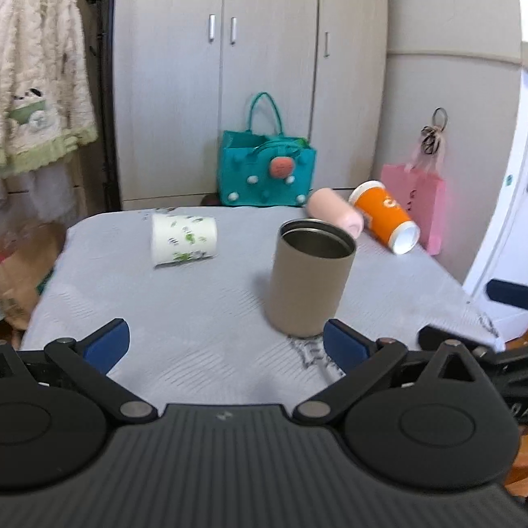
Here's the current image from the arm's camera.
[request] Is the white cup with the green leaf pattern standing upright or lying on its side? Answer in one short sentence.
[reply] It is lying on its side.
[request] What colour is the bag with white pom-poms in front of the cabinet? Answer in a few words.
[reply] Teal green
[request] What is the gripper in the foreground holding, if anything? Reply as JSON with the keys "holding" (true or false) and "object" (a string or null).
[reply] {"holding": false, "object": null}
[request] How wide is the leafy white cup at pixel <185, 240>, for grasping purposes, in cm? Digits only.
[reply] 8.5
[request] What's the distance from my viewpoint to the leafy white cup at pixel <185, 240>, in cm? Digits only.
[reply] 37.4
